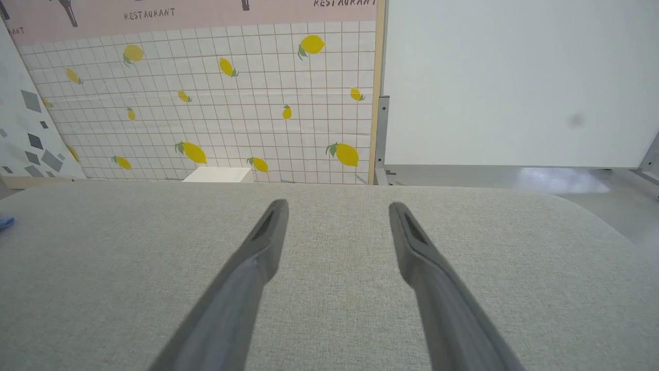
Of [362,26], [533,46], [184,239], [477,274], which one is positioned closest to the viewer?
[477,274]

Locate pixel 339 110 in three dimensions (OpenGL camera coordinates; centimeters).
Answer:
(3.1, 24.4, -83.4)

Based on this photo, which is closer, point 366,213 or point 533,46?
point 366,213

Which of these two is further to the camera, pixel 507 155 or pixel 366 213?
pixel 507 155

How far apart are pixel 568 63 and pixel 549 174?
47.5cm

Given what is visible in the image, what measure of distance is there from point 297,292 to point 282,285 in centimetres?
1.7

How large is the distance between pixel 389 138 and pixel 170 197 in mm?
845

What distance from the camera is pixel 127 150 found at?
98.5 cm

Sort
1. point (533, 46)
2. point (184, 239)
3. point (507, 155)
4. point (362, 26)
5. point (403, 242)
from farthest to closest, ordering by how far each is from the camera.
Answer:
point (507, 155), point (533, 46), point (362, 26), point (184, 239), point (403, 242)

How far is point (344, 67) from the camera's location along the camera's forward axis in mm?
768

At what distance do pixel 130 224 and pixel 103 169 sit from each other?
3.275 feet

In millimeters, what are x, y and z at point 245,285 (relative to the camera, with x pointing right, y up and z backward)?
(-24, -28, -70)

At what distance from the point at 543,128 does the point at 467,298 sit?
1.237 meters

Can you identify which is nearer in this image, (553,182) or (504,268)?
(504,268)

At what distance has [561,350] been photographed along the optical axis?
7.66 inches

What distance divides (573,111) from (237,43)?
1.225 meters

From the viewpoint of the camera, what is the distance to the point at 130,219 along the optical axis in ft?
1.147

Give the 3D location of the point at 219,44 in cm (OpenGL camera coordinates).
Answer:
(-33.8, 42.8, -76.0)

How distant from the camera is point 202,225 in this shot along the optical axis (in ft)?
1.087

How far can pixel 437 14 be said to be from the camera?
0.819 metres

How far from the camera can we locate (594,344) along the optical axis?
0.197 m

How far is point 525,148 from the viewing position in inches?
40.24

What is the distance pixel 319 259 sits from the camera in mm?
276
